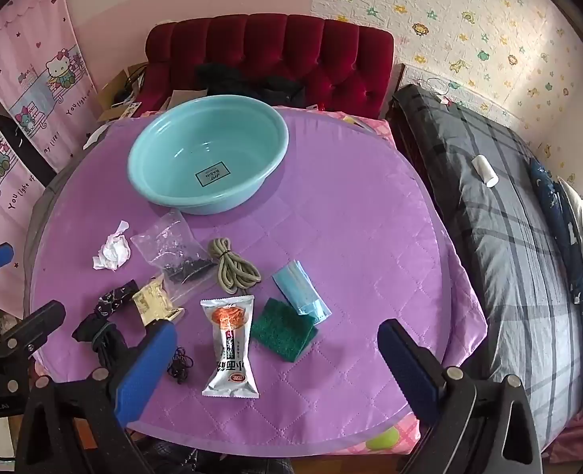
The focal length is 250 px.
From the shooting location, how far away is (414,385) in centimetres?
7.2

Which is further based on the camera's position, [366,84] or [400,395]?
[366,84]

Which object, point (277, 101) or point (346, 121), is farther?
point (277, 101)

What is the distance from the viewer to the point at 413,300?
0.341 meters

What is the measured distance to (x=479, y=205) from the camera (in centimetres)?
74.4

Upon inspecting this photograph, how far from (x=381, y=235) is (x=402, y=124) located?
114.7cm

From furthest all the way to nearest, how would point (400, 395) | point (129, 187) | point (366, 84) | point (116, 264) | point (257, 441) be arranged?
point (366, 84) → point (129, 187) → point (116, 264) → point (400, 395) → point (257, 441)

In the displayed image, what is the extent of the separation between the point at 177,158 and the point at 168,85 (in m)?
0.904

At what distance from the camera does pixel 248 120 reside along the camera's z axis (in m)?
0.433

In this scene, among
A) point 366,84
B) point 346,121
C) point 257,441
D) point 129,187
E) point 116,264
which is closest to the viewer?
point 257,441

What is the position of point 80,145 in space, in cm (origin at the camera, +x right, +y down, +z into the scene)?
(-130.2, -60.3, 102.8)

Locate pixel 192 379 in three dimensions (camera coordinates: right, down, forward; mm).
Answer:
(-137, 198, 279)

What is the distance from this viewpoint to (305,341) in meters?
0.302

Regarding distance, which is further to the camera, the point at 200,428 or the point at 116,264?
the point at 116,264

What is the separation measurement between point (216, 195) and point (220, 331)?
6.85 inches

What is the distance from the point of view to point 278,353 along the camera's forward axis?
29.5cm

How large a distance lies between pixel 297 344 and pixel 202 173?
34.7cm

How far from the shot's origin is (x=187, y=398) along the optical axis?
26.6 centimetres

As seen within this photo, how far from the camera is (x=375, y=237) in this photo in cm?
38.9

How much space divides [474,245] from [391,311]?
598 mm

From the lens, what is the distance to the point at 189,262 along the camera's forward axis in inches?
13.43

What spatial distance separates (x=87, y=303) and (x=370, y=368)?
1.553ft

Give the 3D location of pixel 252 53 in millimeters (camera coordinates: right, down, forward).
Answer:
(-168, -876, 913)
